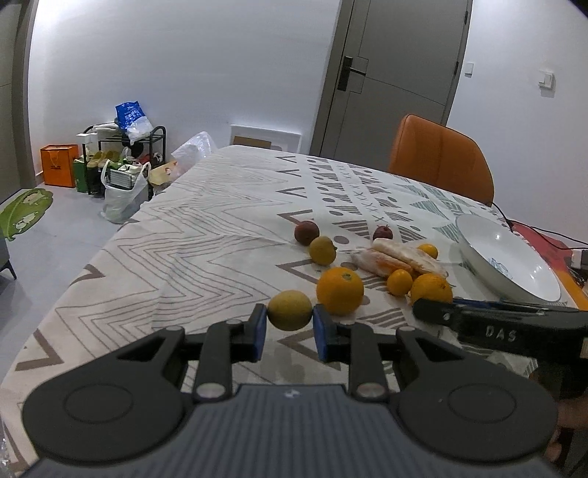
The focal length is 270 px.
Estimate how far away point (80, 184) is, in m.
1.641
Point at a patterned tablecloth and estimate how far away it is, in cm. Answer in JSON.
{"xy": [205, 235], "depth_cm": 27.3}
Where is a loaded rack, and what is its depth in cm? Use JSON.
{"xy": [121, 162], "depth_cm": 146.7}
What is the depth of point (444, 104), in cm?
152.6
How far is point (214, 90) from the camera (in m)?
1.533
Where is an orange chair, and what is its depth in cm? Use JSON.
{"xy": [441, 158], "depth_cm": 84.6}
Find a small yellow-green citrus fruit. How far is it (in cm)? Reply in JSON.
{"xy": [290, 309], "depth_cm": 14.4}
